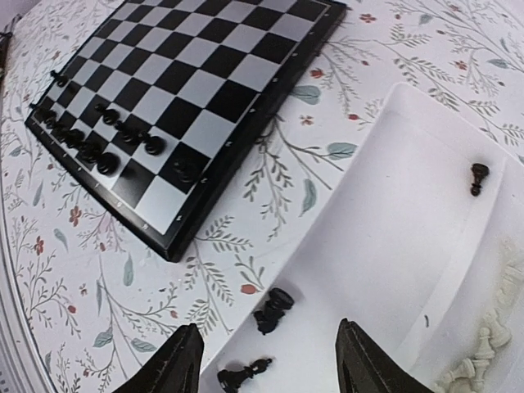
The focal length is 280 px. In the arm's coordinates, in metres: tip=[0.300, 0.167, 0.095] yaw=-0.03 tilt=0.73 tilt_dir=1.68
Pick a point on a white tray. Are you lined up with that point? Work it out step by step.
White tray: at (401, 250)
Where the gripper would land if lowered vertically: (281, 310)
Gap right in the picture ≈ 0.084 m
Gap up in the picture ≈ 0.034 m
Picture right, in the arm's axes = (cos(yaw), sin(yaw)) = (cos(-0.03), sin(-0.03)) = (1.000, -0.030)
Picture up, in the arm's axes = (-sin(yaw), cos(yaw)) = (0.030, 1.000)
Move = gap right × picture right + gap up × picture up = 0.084 × (1.000, -0.030) + 0.034 × (0.030, 1.000) = (0.085, 0.031) m
New position = tip + move = (0.300, 0.167) + (0.085, 0.031) = (0.385, 0.198) m
Distance to move = √(0.085² + 0.031²) = 0.090 m
Lined up (within 0.02 m)? 0.090 ≥ 0.02, so no
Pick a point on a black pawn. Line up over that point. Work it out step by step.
Black pawn: at (279, 302)
Where the gripper would land if lowered vertically: (281, 310)
Gap right in the picture ≈ -0.001 m
Gap up in the picture ≈ 0.005 m
Picture right, in the arm's axes = (cos(yaw), sin(yaw)) = (cos(-0.03), sin(-0.03)) = (1.000, -0.030)
Picture up, in the arm's axes = (-sin(yaw), cos(yaw)) = (0.030, 1.000)
Move = gap right × picture right + gap up × picture up = -0.001 × (1.000, -0.030) + 0.005 × (0.030, 1.000) = (-0.001, 0.005) m
New position = tip + move = (0.300, 0.167) + (-0.001, 0.005) = (0.299, 0.172) m
Distance to move = √((-0.001)² + 0.005²) = 0.005 m
Lined up already (within 0.02 m)? 0.005 < 0.02, so yes
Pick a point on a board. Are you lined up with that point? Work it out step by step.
Board: at (197, 74)
Where the gripper would land if lowered vertically: (281, 310)
Gap right in the picture ≈ -0.065 m
Gap up in the picture ≈ 0.185 m
Picture right, in the arm's axes = (cos(yaw), sin(yaw)) = (cos(-0.03), sin(-0.03)) = (1.000, -0.030)
Picture up, in the arm's axes = (-sin(yaw), cos(yaw)) = (0.030, 1.000)
Move = gap right × picture right + gap up × picture up = -0.065 × (1.000, -0.030) + 0.185 × (0.030, 1.000) = (-0.059, 0.187) m
New position = tip + move = (0.300, 0.167) + (-0.059, 0.187) = (0.241, 0.354) m
Distance to move = √((-0.059)² + 0.187²) = 0.196 m
Lined up (within 0.02 m)? 0.196 ≥ 0.02, so no
